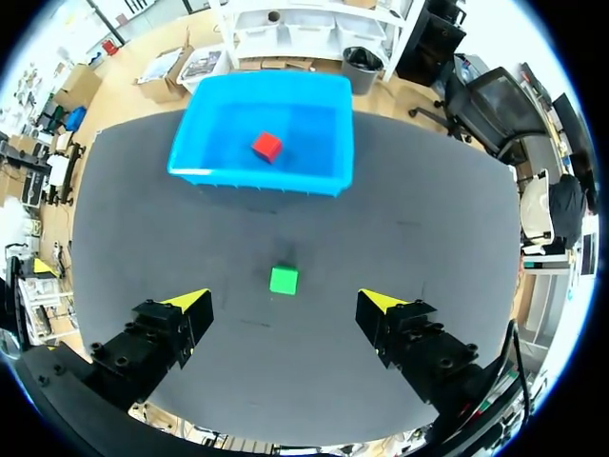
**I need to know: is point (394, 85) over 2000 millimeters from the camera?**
No

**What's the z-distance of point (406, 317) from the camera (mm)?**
72 millimeters

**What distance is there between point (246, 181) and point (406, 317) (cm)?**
22.4 centimeters

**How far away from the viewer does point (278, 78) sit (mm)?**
234 millimeters

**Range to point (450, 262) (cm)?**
25.1 centimeters

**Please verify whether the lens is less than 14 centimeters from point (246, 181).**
No

